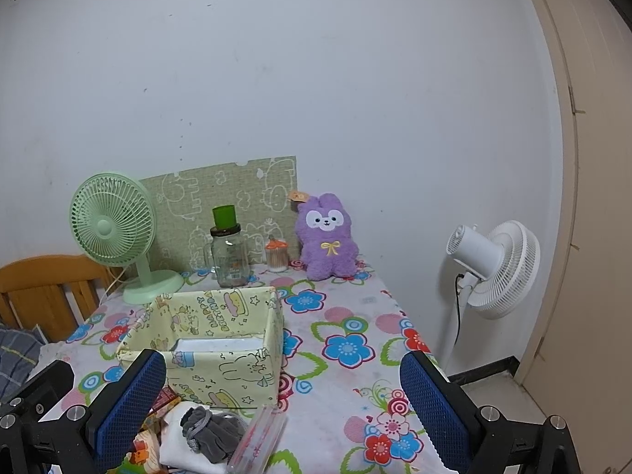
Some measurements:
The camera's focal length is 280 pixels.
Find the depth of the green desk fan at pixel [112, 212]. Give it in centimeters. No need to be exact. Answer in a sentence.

The green desk fan at pixel [112, 212] lies at roughly 50 cm from the camera.

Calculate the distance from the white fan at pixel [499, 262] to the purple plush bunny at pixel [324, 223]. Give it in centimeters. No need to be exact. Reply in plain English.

Straight-line distance, the white fan at pixel [499, 262] to the purple plush bunny at pixel [324, 223]: 49 cm.

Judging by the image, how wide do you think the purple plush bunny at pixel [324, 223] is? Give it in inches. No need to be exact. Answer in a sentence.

The breadth of the purple plush bunny at pixel [324, 223] is about 5 in.

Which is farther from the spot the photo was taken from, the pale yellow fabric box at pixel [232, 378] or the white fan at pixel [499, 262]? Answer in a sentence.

Measured from the camera, the farther of the pale yellow fabric box at pixel [232, 378] and the white fan at pixel [499, 262] is the white fan.

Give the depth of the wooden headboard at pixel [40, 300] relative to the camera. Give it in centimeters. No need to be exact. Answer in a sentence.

The wooden headboard at pixel [40, 300] sits 79 cm from the camera.

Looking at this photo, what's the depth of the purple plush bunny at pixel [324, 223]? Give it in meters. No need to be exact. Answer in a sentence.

The purple plush bunny at pixel [324, 223] is at a depth of 0.65 m.

